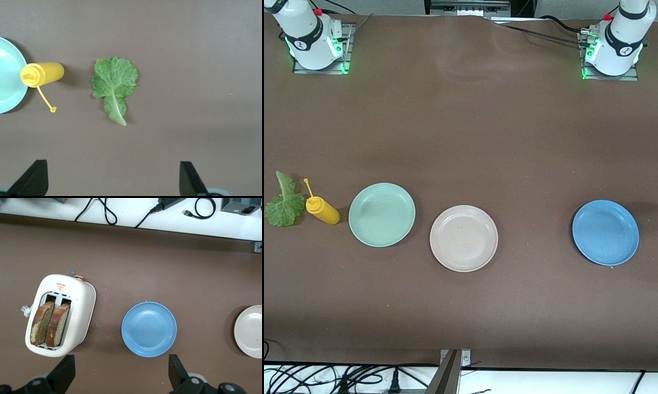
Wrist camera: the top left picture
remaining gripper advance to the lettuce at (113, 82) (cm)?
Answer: 40.0 centimeters
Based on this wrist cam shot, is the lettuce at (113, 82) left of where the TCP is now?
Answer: yes
